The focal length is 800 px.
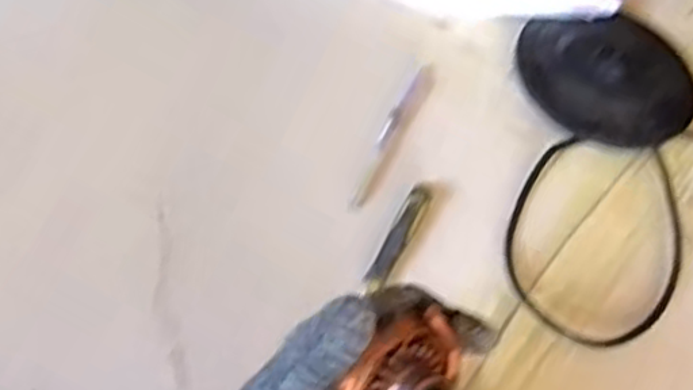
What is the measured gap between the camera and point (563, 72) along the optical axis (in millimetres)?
670

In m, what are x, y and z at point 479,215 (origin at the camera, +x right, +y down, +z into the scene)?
(0.094, 0.013, 0.608)

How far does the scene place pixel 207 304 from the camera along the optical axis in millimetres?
545

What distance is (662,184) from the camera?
0.64 m

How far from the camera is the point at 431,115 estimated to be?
0.64m

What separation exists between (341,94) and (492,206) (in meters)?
0.14

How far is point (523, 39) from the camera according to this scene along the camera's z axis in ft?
2.24

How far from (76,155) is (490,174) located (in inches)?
12.24

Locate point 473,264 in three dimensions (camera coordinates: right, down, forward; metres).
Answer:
(0.086, 0.047, 0.589)

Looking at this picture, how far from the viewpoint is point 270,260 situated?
56.2 centimetres

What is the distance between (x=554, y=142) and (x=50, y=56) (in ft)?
1.31

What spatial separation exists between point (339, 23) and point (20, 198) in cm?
28.5

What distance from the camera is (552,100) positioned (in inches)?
26.18

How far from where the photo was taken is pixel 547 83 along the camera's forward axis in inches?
26.37

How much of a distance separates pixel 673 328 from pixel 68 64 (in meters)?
0.48

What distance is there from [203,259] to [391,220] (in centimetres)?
13.6

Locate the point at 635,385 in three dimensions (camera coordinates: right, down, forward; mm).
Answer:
(187, 122, 578)

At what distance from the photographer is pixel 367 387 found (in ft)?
1.14
